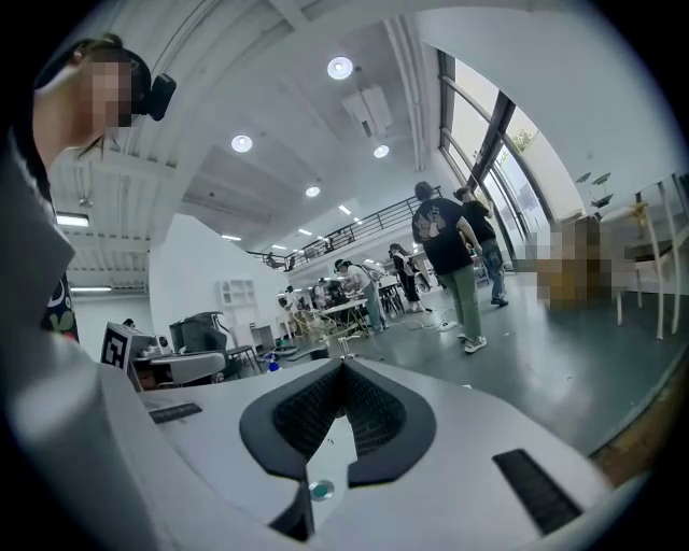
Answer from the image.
- Pixel column 379, row 232 is how far from pixel column 240, row 254 in m? Digits only.
= 4.75
- How far off is pixel column 417, row 175 from whoever took this picture in m? Digits only.
= 5.37
- How far into the scene is pixel column 340, row 136, counting from the camera in m? Digits only.
= 4.18
- Need to know if pixel column 306, row 272 is further from the camera than pixel column 240, row 254. Reply YES or NO.
= YES
